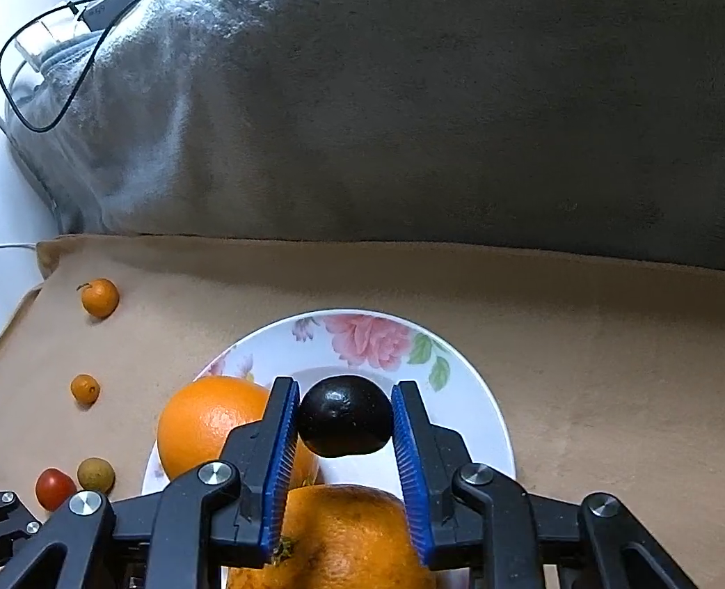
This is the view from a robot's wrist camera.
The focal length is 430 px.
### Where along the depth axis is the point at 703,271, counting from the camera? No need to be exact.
~16 cm

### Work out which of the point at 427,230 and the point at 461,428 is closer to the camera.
The point at 461,428

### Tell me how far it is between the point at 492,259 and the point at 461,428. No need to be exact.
~9 cm

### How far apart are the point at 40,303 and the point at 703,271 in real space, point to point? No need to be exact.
~63 cm

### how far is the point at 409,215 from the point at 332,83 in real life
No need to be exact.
~8 cm

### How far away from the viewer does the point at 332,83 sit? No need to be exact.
~17 cm

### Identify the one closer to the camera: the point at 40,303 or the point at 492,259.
The point at 492,259

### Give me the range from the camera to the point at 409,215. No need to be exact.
~22 cm

